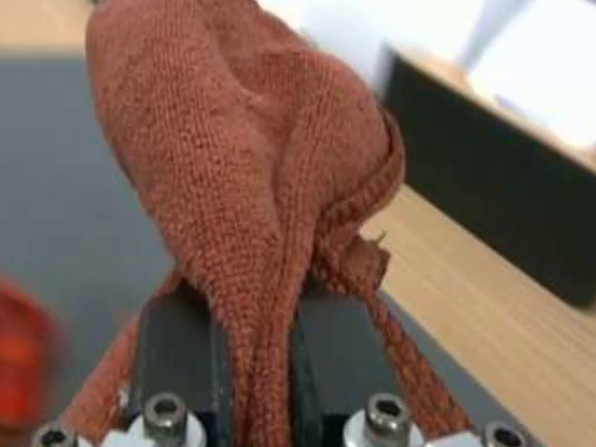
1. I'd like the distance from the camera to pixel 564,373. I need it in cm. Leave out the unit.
43.2
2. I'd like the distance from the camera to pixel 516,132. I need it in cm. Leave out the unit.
51.0
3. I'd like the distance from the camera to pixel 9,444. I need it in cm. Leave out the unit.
21.9
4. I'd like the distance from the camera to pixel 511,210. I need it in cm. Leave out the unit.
52.0
